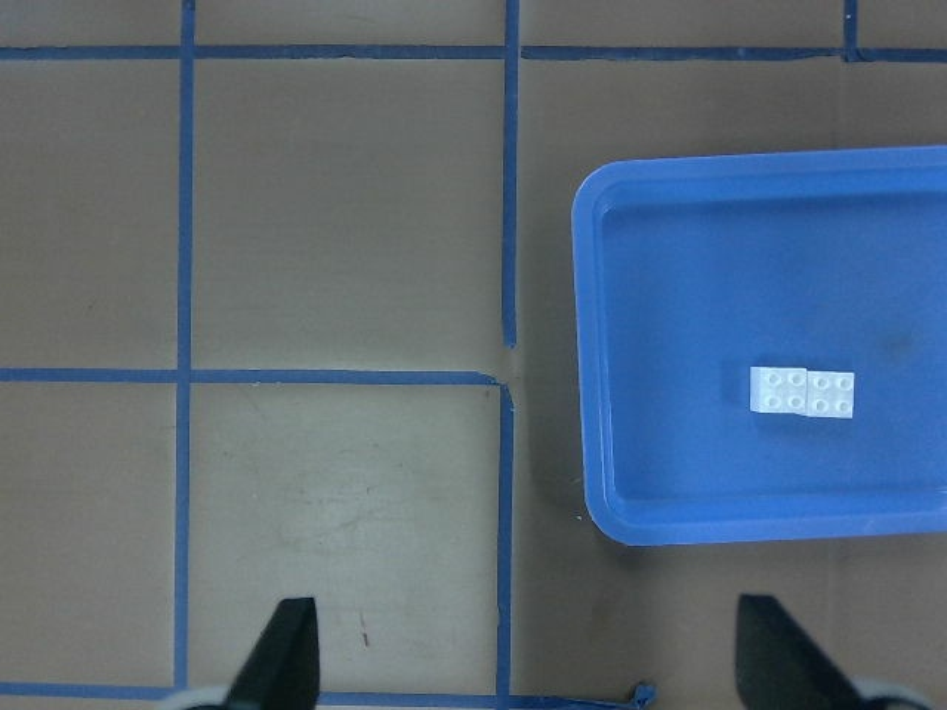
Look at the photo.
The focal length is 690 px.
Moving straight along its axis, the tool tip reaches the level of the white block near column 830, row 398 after 32 centimeters.
